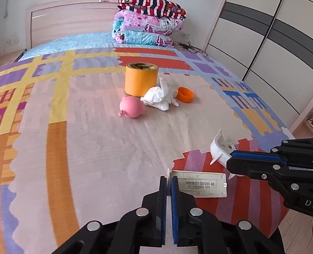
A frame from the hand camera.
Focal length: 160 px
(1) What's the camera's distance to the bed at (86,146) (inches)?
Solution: around 5.9 in
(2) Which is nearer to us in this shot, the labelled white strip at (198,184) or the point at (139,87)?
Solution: the labelled white strip at (198,184)
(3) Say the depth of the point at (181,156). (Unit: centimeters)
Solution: around 17.1 cm
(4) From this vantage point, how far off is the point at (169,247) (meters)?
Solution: around 0.099 m
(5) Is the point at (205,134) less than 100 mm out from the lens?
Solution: no
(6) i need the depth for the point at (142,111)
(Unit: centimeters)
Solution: around 19.2 cm
